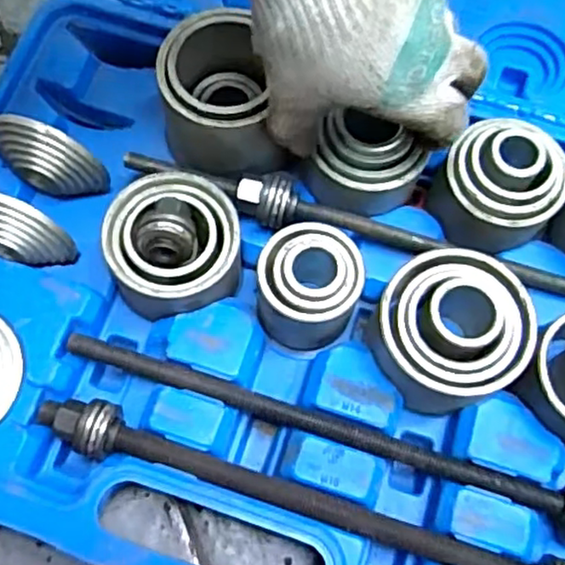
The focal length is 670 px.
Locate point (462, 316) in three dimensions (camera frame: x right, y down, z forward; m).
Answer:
(0.101, 0.020, 0.382)

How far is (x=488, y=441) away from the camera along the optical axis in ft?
1.287

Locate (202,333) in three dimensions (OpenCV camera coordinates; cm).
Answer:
(-4.9, 3.2, 40.5)

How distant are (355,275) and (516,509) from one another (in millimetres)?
160

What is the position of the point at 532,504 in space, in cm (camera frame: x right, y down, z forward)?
(14.2, 12.6, 38.2)

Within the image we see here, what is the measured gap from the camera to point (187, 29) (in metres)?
0.420

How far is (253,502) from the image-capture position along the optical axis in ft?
1.212

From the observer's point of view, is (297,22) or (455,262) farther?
(455,262)

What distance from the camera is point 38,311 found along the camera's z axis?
405mm

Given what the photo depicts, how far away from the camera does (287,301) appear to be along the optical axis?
384 millimetres

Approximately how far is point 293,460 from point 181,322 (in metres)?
0.107

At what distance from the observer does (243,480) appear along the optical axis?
1.237 ft

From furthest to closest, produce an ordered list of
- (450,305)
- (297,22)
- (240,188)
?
(240,188) → (450,305) → (297,22)

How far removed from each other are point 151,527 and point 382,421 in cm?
15.8

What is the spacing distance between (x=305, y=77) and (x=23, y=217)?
7.34 inches

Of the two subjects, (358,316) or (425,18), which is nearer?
(425,18)

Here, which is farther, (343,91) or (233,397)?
(233,397)

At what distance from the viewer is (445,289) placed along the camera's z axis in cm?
38.7

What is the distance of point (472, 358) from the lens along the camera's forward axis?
1.231 feet

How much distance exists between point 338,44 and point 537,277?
20.3 cm

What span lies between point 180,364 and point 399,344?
0.130 metres

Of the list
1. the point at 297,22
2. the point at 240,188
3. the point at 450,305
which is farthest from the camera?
the point at 240,188

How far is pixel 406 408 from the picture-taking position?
419mm
